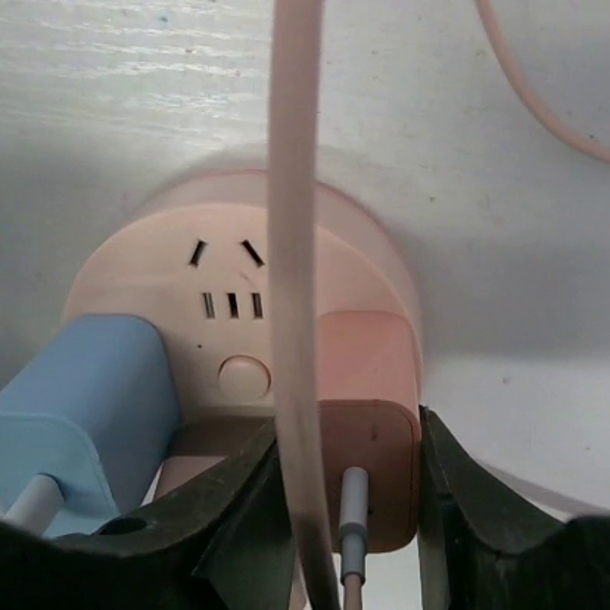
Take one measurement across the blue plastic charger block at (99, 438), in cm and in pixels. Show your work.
Real size ≈ 4.0 cm
Edge pixels: (28, 366), (148, 488)
Size in pixels = √((148 - 28)² + (488 - 366)²) = 171 px
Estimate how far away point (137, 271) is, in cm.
14.4
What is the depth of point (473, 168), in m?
0.162
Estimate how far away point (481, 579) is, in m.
0.064
